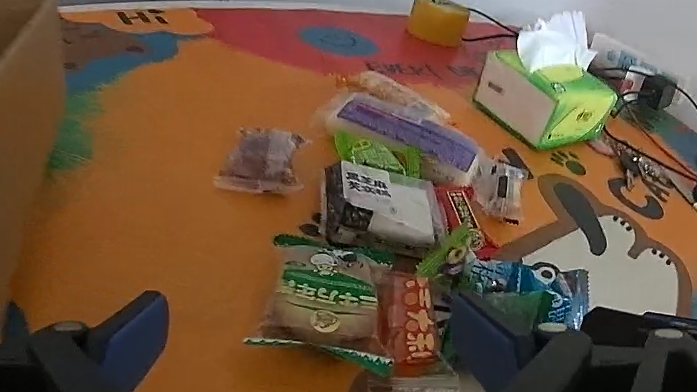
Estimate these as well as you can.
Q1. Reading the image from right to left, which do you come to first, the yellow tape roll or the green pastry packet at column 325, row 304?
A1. the yellow tape roll

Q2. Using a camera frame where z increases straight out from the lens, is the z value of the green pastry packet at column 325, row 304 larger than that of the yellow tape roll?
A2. no

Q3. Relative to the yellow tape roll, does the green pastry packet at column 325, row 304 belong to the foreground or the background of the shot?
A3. the foreground

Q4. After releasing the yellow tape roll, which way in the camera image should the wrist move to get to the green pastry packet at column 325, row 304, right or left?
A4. left

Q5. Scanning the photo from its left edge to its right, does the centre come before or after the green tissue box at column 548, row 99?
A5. before

